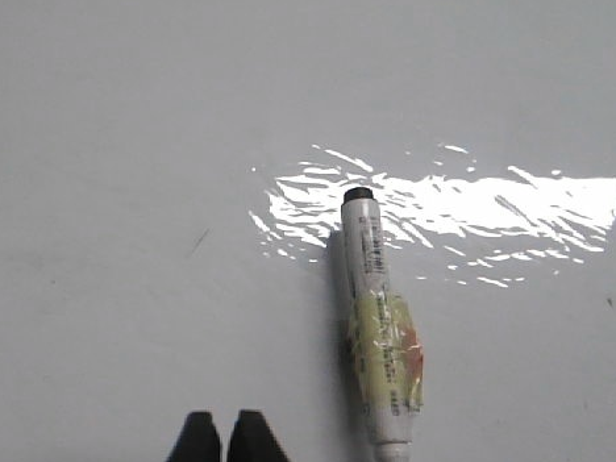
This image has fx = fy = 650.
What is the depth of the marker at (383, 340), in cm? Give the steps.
True size ≈ 10.6 cm
Edges: (352, 190), (407, 449)
Size in the image = sqrt((407 - 352)^2 + (449 - 190)^2) = 265 px
Depth = focal length * true size / size in the image = 650 * 10.6 / 265 = 26.0 cm
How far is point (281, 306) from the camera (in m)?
0.279
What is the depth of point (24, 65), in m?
0.325
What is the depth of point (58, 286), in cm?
28.1
